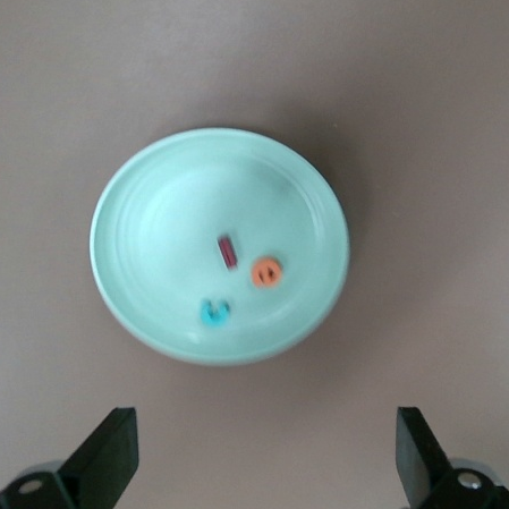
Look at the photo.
Prompt: Does the width of the mint-green plate at pixel x=200, y=186 exceed 40 cm? Write 1 for yes and 0 for no.
Response: 0

